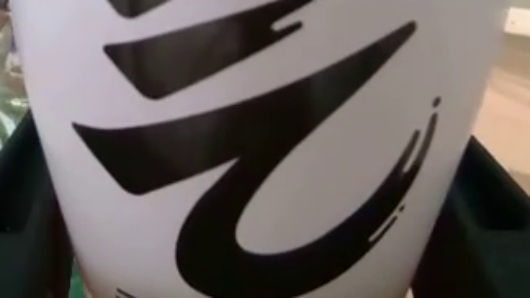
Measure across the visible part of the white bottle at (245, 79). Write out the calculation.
Actual span ~ 5.8 cm
Edges: (25, 79), (485, 79)
Apparent span = 485 - 25 = 460 px
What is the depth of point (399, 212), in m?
0.071
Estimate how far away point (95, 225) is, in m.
0.076
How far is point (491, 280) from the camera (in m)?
0.071
